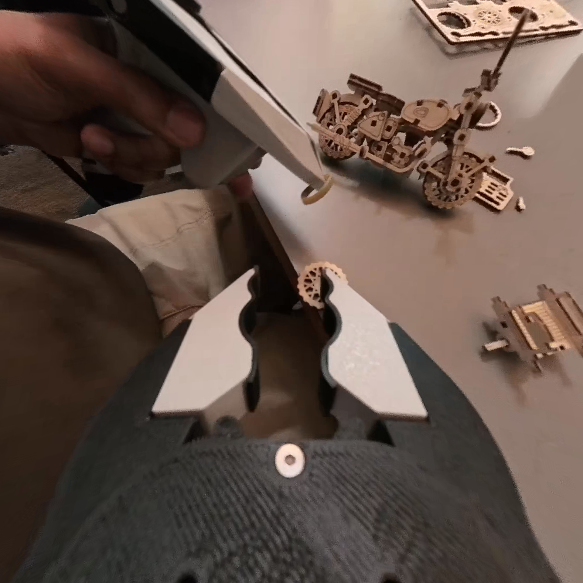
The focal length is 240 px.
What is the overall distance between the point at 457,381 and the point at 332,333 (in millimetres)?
90

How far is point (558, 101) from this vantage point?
0.734 ft

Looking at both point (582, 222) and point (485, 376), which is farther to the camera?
point (582, 222)

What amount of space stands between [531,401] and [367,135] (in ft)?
0.62

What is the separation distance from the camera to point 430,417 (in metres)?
0.06

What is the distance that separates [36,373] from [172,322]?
112 millimetres

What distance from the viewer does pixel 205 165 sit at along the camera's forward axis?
13.1cm

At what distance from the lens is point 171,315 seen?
8.24 inches

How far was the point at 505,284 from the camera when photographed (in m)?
0.16

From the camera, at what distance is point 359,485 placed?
46mm

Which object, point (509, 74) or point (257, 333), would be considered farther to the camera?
point (509, 74)

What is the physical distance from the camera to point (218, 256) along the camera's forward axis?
0.786ft

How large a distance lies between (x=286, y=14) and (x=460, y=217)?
285mm

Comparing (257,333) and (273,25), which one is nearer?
(257,333)

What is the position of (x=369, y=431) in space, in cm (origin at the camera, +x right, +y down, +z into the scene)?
(2.1, 3.7, 6.5)

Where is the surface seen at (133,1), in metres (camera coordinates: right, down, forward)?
(-0.054, -0.099, 0.083)

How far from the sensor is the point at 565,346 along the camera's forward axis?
13.4 centimetres

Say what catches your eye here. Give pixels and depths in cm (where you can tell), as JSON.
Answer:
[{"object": "ring", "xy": [318, 194]}, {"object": "small slatted sub-assembly", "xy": [536, 328], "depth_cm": 12.3}, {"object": "small wooden gear", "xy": [310, 288], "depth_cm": 15.2}, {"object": "wooden motorcycle model", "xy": [407, 138], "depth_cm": 16.5}]
